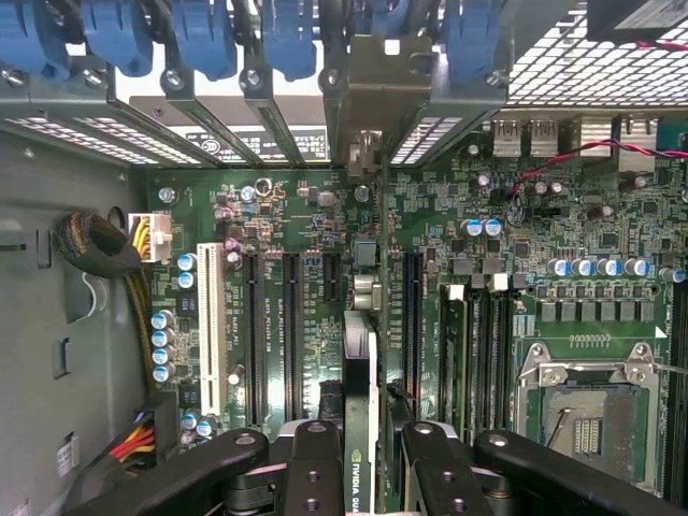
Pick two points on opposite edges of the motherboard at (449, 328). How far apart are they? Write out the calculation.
Physical span ≈ 27.0 cm
Edge pixels: (156, 346), (672, 316)
Span in the image = √((672 - 156)² + (346 - 316)²) = 517 px
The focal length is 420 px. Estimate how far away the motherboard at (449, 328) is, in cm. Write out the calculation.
Depth = focal length × physical span / span in the image = 420 × 27.0 / 517 = 21.9 cm
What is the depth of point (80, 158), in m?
0.172
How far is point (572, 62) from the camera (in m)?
0.134
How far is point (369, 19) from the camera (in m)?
0.098
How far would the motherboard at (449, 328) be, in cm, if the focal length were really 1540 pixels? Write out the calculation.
Depth = focal length × physical span / span in the image = 1540 × 27.0 / 517 = 80.4 cm
